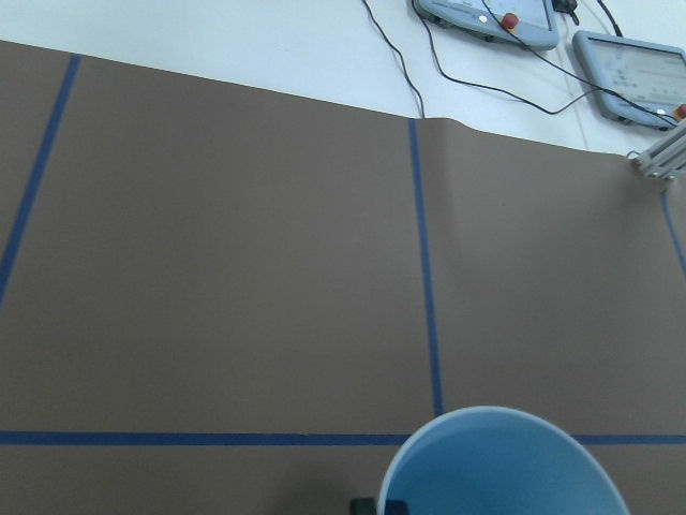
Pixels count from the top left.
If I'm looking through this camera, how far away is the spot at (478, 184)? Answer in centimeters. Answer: Around 63.6 cm
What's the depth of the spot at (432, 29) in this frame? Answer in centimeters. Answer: Around 91.8 cm
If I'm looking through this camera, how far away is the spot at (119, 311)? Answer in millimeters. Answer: Around 440 mm
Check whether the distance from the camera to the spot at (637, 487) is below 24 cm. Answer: No
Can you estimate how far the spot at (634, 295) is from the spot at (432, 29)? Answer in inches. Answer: Around 23.1 in
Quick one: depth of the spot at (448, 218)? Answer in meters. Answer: Around 0.597 m
